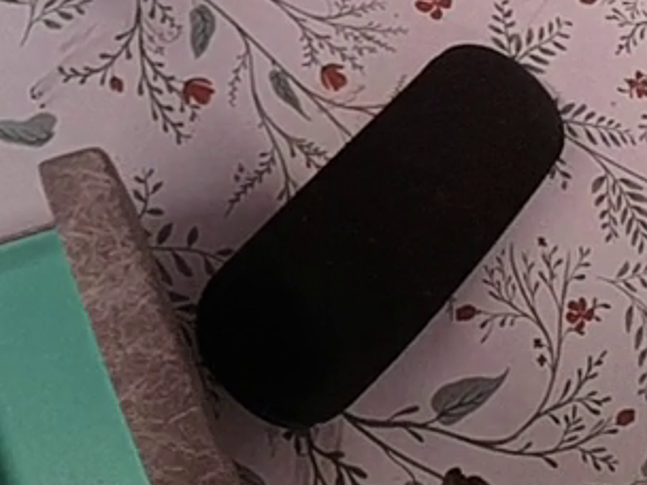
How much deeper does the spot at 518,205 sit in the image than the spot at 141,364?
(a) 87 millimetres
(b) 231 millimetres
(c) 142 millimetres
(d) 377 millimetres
(a)
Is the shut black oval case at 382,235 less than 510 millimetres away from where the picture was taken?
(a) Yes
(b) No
(a)
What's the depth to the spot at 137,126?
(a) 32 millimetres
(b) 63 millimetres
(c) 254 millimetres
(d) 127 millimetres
(c)
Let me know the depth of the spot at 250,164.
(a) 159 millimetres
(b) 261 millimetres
(b)
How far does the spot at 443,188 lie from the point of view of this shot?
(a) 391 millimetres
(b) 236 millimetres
(b)
